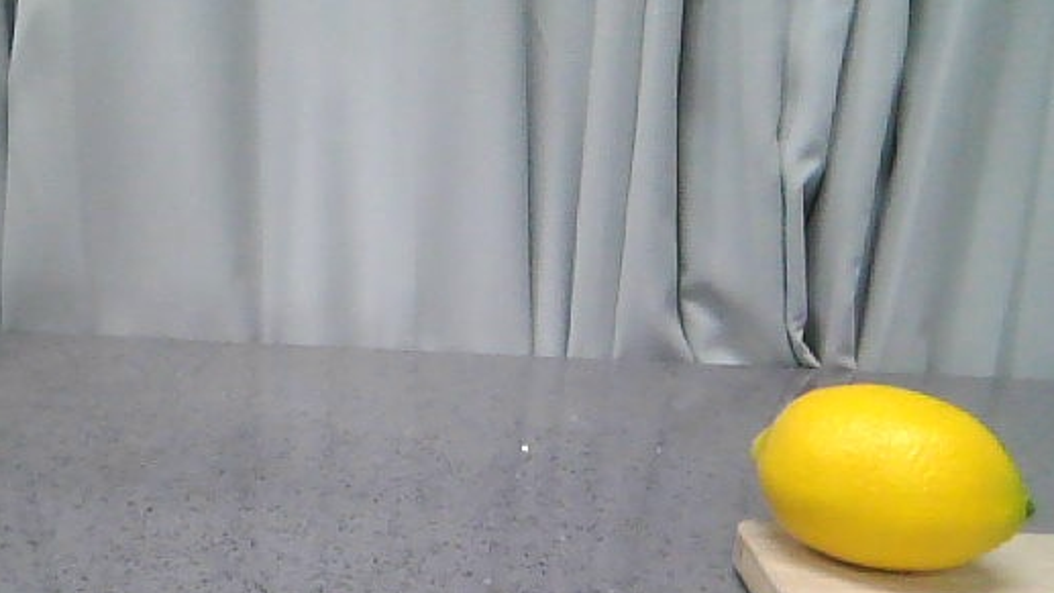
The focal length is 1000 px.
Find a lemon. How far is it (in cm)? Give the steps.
Position in the image: (883, 475)
Edges: (892, 386), (892, 569)
Size in pixels = 569 − 386 = 183 px
Actual size ≈ 6.5 cm
Depth = focal length × actual size ÷ size in pixels = 1000 × 6.5 ÷ 183 = 35.5 cm
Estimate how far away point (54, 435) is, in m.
0.518
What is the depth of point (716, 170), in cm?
68.0
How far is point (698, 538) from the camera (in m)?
0.429
